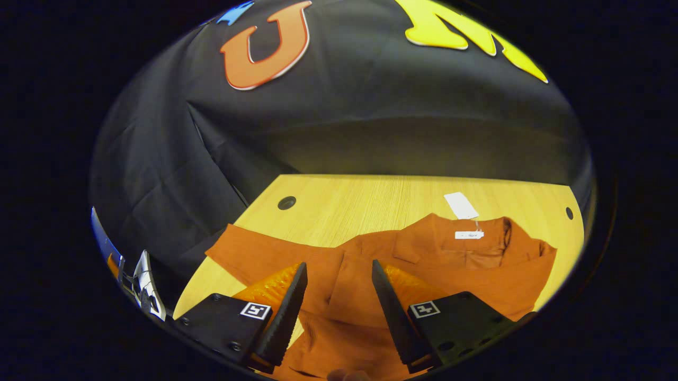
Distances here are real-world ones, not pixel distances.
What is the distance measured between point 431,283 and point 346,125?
359 millimetres

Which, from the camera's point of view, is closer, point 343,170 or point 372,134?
point 372,134

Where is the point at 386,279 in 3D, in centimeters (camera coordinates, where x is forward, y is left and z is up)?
(11.0, -3.5, -7.2)

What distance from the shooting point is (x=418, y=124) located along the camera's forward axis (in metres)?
0.274

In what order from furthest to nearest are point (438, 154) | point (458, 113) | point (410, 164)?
point (410, 164) > point (438, 154) > point (458, 113)

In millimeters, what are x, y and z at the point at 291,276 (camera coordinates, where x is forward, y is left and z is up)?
(116, 38, -73)

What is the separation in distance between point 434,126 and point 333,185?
298 mm

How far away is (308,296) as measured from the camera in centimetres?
21.4

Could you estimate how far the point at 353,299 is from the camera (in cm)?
19.9

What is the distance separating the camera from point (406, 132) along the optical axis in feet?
0.983

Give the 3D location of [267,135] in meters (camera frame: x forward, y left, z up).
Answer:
(0.407, 0.197, 0.183)

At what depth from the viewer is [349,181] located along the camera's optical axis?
0.448 metres

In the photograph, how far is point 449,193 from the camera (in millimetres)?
326

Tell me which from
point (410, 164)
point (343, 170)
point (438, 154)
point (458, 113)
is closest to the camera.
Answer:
point (458, 113)

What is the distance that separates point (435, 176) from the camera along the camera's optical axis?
0.378 m

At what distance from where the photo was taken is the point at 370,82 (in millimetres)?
235

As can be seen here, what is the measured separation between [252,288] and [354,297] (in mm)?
166

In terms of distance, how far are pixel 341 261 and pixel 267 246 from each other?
17.4cm

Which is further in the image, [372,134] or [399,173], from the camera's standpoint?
[399,173]

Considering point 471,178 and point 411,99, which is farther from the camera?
point 471,178

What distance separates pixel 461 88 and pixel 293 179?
52.6 cm

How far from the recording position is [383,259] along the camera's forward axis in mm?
248

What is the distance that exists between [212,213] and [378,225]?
2.157 feet
